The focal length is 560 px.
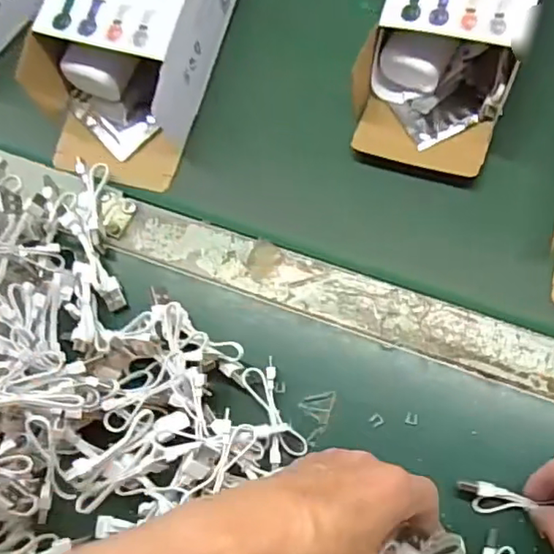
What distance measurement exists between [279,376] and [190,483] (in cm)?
9.1

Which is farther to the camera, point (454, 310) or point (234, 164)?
point (234, 164)

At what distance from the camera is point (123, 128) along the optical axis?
1.605 feet

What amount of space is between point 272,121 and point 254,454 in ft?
0.829

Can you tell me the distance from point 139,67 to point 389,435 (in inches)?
12.07

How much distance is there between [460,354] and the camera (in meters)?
0.361

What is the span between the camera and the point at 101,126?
19.35 inches

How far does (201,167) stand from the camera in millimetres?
465

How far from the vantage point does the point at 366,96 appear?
0.450 metres

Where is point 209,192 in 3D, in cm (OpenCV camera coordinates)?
(-4.5, -5.3, 45.4)

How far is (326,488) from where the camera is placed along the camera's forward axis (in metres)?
0.234

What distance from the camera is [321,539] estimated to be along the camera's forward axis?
0.214 metres

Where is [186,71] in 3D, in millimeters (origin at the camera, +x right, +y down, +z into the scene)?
(-58, -134, 467)

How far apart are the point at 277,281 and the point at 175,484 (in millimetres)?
156

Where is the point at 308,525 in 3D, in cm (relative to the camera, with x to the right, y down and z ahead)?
(1.3, 10.2, 21.5)

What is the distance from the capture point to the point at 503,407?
33.0 centimetres

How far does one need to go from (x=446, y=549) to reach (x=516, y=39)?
12.90 inches

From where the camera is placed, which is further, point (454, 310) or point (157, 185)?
point (157, 185)

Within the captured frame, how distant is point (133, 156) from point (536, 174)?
0.965 feet

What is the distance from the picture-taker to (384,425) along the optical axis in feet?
1.125
